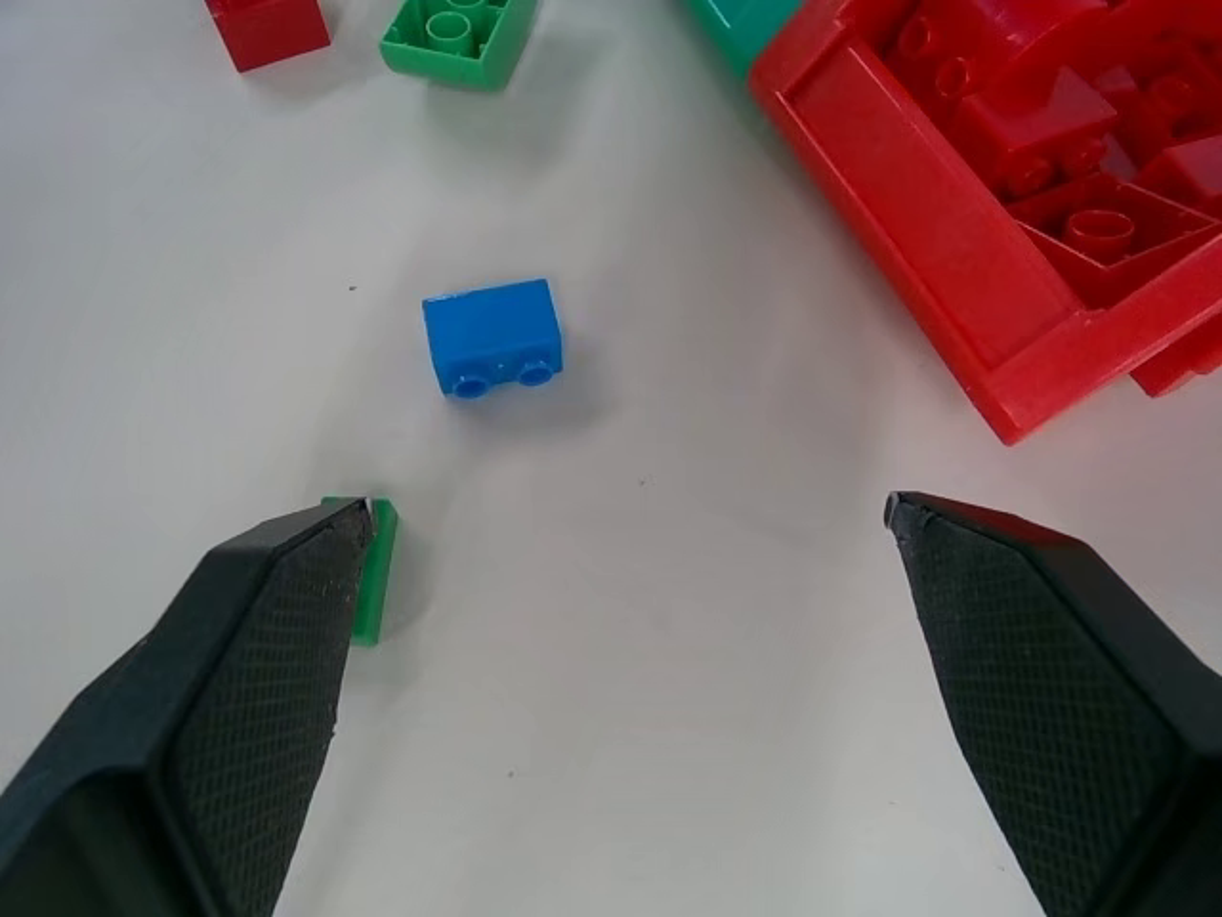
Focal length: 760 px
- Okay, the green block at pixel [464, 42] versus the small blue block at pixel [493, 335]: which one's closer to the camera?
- The small blue block.
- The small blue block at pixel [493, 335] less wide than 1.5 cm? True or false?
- False.
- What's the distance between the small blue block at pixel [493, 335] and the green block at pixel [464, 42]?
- I'd say 4 in.
